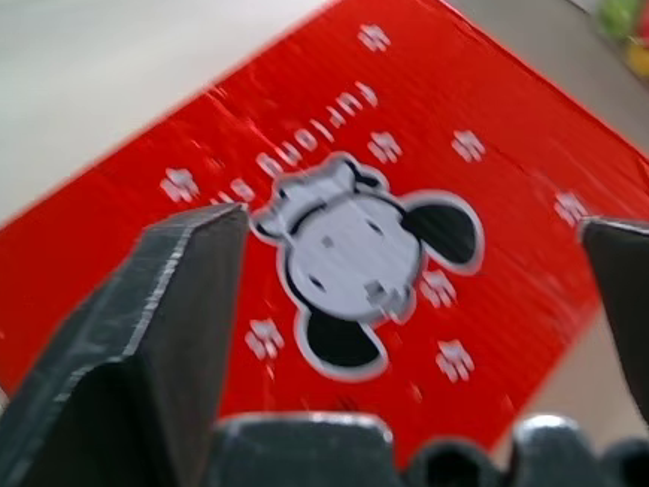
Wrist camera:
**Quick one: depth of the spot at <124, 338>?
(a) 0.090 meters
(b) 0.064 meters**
(b) 0.064 meters

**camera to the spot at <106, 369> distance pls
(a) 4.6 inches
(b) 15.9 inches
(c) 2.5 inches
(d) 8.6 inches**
(c) 2.5 inches

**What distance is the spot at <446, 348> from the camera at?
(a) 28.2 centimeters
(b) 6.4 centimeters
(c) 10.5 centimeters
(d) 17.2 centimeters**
(d) 17.2 centimeters

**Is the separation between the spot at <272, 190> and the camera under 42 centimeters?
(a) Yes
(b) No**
(a) Yes

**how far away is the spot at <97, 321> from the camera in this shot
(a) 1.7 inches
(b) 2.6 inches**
(b) 2.6 inches

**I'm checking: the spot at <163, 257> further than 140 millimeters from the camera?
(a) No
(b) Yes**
(a) No

